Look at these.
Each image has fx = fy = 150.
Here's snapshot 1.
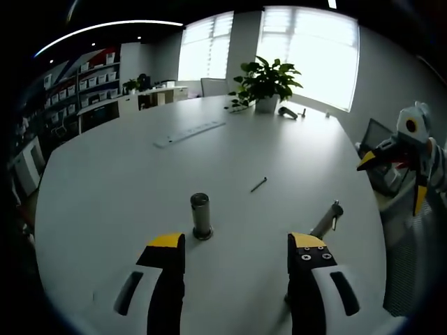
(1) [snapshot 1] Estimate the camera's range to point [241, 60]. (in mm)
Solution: About 2234 mm
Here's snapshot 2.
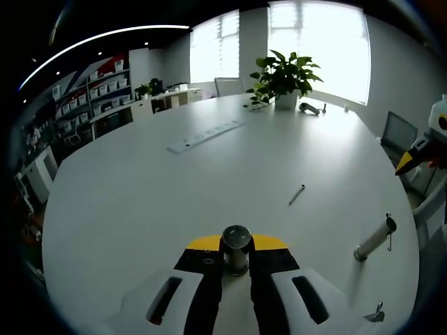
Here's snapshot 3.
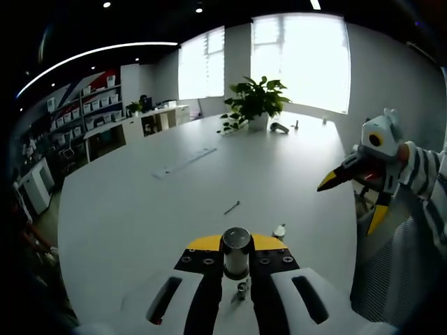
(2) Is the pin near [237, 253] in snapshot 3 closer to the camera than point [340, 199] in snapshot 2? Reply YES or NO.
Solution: YES
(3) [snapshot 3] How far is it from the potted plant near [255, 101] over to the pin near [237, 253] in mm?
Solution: About 874 mm
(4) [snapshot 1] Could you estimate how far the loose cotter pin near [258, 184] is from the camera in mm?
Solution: About 272 mm
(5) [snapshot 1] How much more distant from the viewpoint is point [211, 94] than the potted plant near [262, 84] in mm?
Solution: About 796 mm
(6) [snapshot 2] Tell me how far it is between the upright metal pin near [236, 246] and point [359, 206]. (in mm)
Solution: About 232 mm
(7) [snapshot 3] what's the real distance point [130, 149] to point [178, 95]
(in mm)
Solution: About 3749 mm
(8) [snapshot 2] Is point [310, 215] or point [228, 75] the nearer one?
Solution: Point [310, 215]
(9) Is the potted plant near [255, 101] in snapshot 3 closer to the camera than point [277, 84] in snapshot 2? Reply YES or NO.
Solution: NO
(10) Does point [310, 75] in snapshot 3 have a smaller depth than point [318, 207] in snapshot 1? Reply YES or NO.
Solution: NO
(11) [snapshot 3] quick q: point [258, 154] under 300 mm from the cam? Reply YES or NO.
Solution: NO
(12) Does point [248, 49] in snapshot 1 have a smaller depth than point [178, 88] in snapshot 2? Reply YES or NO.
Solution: YES
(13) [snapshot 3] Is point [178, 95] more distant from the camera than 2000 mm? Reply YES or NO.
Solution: YES
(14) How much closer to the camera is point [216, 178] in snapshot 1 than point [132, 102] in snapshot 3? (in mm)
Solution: 2012 mm
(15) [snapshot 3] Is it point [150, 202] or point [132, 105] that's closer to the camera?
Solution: Point [150, 202]
